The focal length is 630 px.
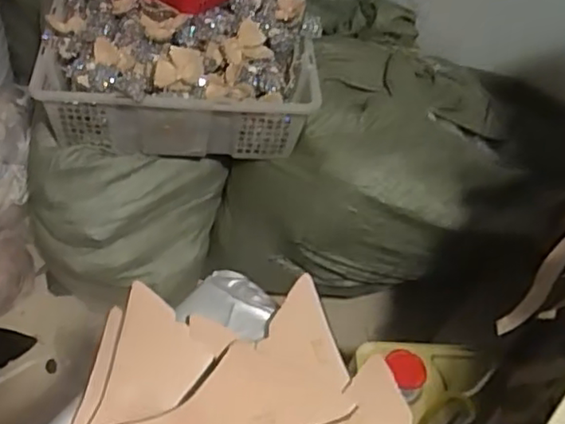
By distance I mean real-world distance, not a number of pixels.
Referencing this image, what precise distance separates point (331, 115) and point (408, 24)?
41.5cm

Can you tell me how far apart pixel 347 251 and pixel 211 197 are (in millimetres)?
300

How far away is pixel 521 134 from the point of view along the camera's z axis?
133.8cm

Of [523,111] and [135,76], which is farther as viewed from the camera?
[523,111]

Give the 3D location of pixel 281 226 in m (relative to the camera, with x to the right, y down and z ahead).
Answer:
(-0.006, 0.023, 1.164)

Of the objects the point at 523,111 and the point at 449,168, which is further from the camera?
the point at 523,111

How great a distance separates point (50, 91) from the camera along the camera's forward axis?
976 mm

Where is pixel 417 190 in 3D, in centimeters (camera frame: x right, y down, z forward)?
(20.9, -3.9, 107.0)

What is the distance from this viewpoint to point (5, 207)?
125.5cm

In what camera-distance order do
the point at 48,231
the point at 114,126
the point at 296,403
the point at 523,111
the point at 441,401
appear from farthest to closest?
the point at 523,111 > the point at 48,231 > the point at 114,126 > the point at 441,401 > the point at 296,403

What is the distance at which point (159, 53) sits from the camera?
1.020 meters

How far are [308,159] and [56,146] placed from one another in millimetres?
446

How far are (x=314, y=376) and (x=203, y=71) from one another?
0.638 meters

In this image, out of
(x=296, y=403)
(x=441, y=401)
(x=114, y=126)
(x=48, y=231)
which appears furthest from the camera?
(x=48, y=231)

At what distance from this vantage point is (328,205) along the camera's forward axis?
3.602 feet

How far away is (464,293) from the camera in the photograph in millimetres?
1333

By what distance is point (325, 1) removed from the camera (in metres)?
1.328

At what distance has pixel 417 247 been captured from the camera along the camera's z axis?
113.8cm

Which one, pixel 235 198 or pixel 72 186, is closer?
pixel 72 186

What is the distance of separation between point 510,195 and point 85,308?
0.883 metres

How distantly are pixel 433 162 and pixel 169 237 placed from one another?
50.3 centimetres

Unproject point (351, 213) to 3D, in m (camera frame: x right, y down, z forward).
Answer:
(0.110, -0.001, 1.099)

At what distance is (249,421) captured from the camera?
0.540 meters
